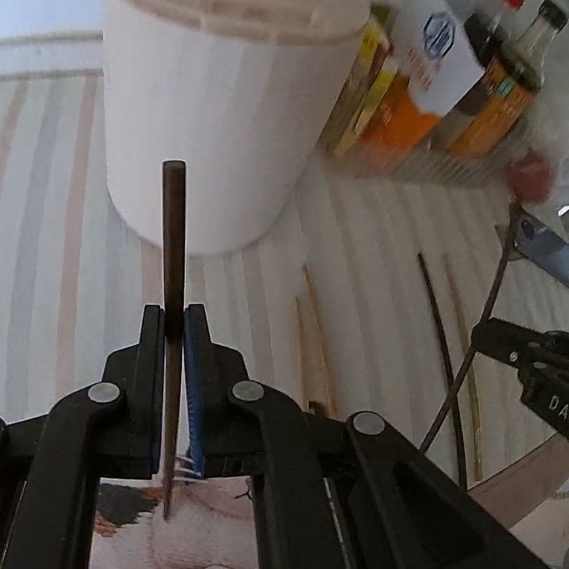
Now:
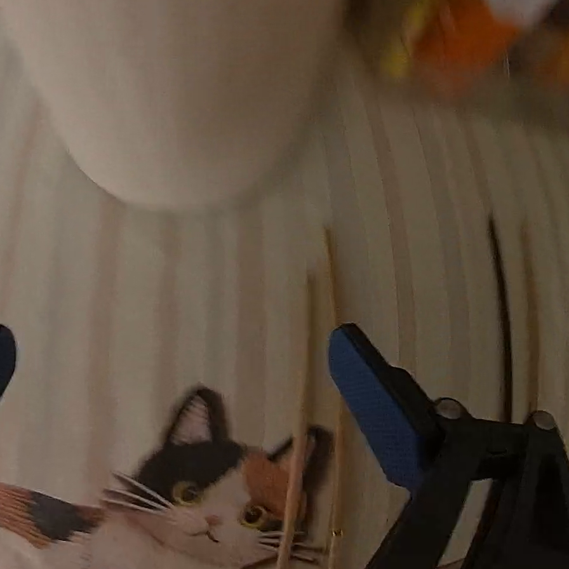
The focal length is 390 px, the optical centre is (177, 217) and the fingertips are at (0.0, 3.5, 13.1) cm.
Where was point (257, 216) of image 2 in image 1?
[256, 256]
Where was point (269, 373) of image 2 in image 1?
[277, 367]
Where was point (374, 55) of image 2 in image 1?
[333, 142]
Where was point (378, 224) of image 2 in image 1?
[339, 261]
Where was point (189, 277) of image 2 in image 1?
[215, 301]
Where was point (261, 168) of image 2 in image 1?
[260, 224]
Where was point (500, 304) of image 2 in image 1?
[432, 315]
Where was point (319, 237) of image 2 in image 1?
[301, 271]
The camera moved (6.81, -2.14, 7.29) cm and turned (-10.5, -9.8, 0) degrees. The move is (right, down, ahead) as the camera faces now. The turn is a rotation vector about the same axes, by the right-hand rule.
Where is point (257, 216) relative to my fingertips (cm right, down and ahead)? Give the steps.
In image 1: (256, 256)
Lens distortion: small
Corrected for the turn = (256, 256) rotated by (10.5, 9.8, 0) degrees = (329, 184)
Shift in x = 329 - 257 = 72 px
Pixels from centre = 329 - 177 = 152 px
Depth = (focal length × move right - pixels from centre × move ahead) / shift = (390 × 6.81 - 152 × 7.29) / 72 = (2655.9 - 1108.08) / 72 = 1547.82 / 72 = 21.5 cm
Right of the camera = (x - centre x) × depth / focal length = (257 - 177) × 21.5 / 390 = 4.4 cm
Down from the camera = (y - centre y) × depth / focal length = (216 - 217) × 21.5 / 390 = -0.1 cm
Offset = (right, down, depth) - fingertips = (4.4, -0.1, 21.5) - (0.0, 3.5, 13.1) = (4.4, -3.6, 8.4) cm
If I closed now, would that point be between the fingertips? no
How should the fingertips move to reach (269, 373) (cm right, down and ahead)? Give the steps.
In image 1: (277, 367)
Lens distortion: noticeable, but triangulation still works here
Corrected for the turn = (277, 367) rotated by (10.5, 9.8, 0) degrees = (345, 296)
Shift in y = 296 - 373 = -77 px
Pixels from centre = 296 - 217 = 79 px
Depth = (focal length × move down - pixels from centre × move ahead) / shift = (390 × (-2.14) - 79 × 7.29) / (-77) = (-834.6 - 575.91) / (-77) = -1410.51 / (-77) = 18.3 cm
Right of the camera ≈ 4.7 cm
Down from the camera ≈ 7.9 cm
Offset = (right, down, depth) - fingertips = (4.7, 7.9, 18.3) - (0.0, 3.5, 13.1) = (4.7, 4.4, 5.2) cm
If I closed now, would that point be between the fingertips? no
